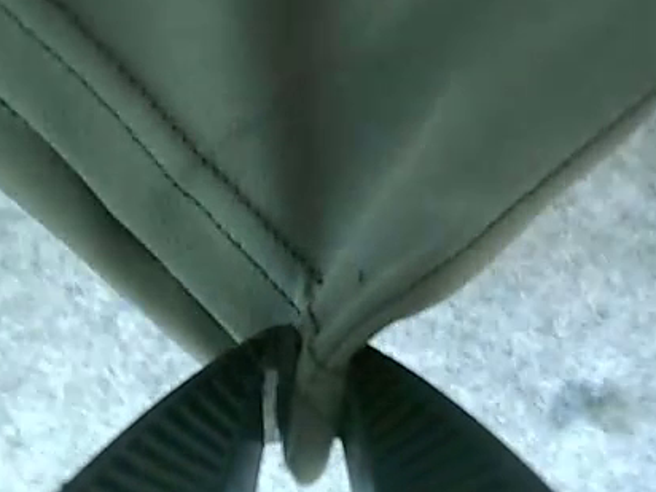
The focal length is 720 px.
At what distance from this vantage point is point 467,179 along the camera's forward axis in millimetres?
143

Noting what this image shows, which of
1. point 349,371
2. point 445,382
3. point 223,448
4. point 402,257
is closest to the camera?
point 223,448

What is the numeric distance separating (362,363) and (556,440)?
84 millimetres

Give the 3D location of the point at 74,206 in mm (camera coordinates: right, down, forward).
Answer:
(-50, -8, 143)

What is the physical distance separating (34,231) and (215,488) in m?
0.082

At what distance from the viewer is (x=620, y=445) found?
184mm

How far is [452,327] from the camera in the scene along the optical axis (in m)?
0.168

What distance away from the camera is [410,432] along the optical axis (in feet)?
0.343

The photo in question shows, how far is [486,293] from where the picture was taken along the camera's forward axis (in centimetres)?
16.4

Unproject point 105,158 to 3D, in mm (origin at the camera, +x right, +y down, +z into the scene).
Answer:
(-43, -17, 141)

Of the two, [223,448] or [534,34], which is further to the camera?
[534,34]

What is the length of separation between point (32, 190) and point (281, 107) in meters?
0.051

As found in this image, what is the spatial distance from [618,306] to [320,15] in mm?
95

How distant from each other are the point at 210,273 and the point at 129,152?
2.9cm

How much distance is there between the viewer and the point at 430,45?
13.6 centimetres

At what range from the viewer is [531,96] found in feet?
0.452

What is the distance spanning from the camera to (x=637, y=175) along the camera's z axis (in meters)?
0.153

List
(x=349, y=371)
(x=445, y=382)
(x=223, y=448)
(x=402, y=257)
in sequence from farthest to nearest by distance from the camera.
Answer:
(x=445, y=382) → (x=402, y=257) → (x=349, y=371) → (x=223, y=448)

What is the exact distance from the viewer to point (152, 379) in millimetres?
172

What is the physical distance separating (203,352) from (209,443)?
0.190 ft

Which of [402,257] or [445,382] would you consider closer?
[402,257]

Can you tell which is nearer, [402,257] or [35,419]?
[402,257]

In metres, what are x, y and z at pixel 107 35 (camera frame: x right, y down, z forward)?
(-0.041, -0.039, 0.135)
